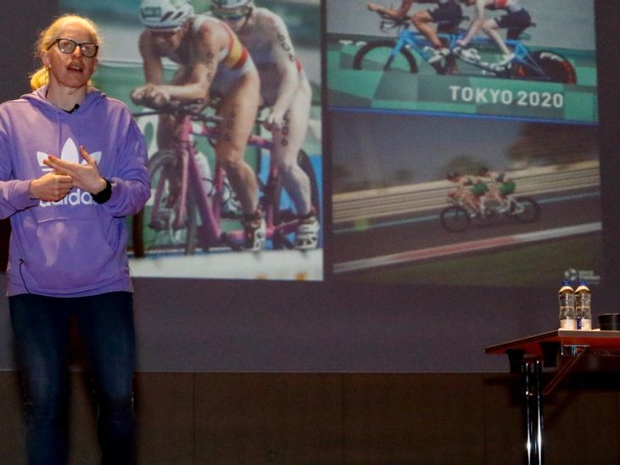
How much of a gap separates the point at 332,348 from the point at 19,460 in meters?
1.39

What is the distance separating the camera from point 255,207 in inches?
185

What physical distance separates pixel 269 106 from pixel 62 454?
8.70ft

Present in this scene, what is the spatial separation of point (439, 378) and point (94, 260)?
9.45 ft

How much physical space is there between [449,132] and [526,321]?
962mm

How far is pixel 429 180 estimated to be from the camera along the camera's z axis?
493cm

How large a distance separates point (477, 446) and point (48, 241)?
309 centimetres

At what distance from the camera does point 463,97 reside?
16.5ft

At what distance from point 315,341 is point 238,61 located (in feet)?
4.21

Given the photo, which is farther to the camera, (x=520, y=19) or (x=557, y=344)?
(x=520, y=19)

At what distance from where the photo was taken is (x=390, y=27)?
196 inches

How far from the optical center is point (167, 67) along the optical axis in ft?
15.3

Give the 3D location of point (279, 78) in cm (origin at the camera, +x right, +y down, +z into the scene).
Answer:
(-14, -69, 479)

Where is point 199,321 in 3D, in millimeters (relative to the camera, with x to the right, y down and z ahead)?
(-471, 380, 4633)

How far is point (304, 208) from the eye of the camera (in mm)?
4762

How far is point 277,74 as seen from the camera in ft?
15.7

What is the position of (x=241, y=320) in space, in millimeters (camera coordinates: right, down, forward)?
(-296, 381, 4670)

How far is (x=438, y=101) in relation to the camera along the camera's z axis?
4980mm

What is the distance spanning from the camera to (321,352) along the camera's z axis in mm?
4765

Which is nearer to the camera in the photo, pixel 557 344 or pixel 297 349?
pixel 557 344
